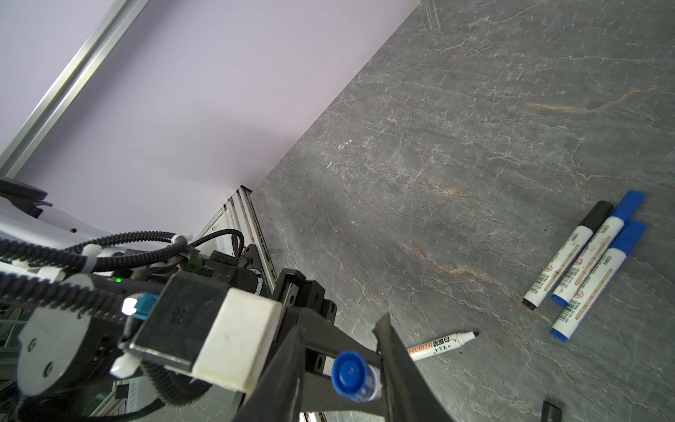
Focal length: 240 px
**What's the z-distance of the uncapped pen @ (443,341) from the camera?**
~0.284 m

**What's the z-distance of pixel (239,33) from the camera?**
~0.507 m

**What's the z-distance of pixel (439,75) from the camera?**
~0.473 m

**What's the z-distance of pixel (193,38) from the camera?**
~0.480 m

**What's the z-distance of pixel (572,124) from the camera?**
~0.315 m

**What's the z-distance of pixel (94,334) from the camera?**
~0.132 m

